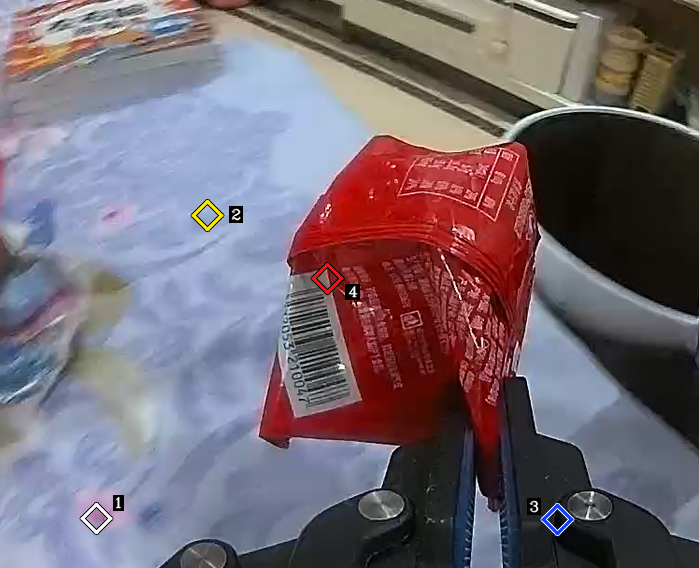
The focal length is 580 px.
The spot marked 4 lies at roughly 11.3 centimeters from the camera.
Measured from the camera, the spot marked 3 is 7.4 centimeters away.
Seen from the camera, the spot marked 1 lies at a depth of 16.9 centimeters.
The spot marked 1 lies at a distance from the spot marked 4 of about 12.7 centimeters.
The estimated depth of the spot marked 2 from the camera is 27.2 centimeters.
